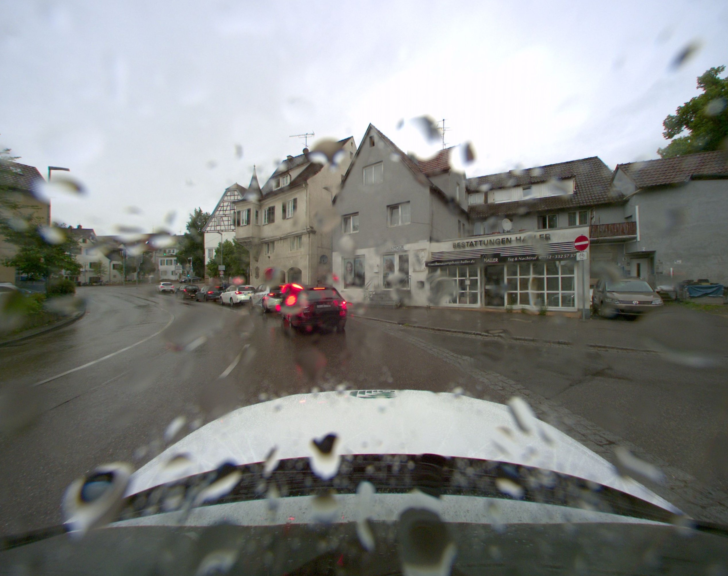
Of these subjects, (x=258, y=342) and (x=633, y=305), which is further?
(x=633, y=305)

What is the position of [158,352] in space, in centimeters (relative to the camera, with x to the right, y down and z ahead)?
(-498, 153, 689)

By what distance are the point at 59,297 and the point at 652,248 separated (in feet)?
107

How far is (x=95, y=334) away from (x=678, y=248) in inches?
1166

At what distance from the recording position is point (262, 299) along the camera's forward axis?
48.0 ft

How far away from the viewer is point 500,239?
13.4 metres

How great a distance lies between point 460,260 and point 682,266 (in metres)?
14.8

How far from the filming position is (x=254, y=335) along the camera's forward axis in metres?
8.35

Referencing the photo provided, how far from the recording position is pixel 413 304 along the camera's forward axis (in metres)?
16.3

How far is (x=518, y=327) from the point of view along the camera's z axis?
8.84 m

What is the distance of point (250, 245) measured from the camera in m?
26.6

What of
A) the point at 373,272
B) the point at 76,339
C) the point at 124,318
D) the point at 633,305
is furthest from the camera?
the point at 373,272

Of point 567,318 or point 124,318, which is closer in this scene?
point 567,318

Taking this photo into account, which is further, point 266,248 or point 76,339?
point 266,248

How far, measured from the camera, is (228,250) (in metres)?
44.1

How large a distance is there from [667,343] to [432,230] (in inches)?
424

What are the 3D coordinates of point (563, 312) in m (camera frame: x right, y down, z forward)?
(8.37, 1.02, 11.55)

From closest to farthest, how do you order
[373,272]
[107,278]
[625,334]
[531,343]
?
1. [531,343]
2. [625,334]
3. [373,272]
4. [107,278]

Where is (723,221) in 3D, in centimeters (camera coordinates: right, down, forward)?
(2095, -384, 1584)

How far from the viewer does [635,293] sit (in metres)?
10.9

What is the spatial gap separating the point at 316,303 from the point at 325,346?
1.26m

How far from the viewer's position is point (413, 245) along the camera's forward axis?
16.3 meters

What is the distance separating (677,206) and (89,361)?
28185mm
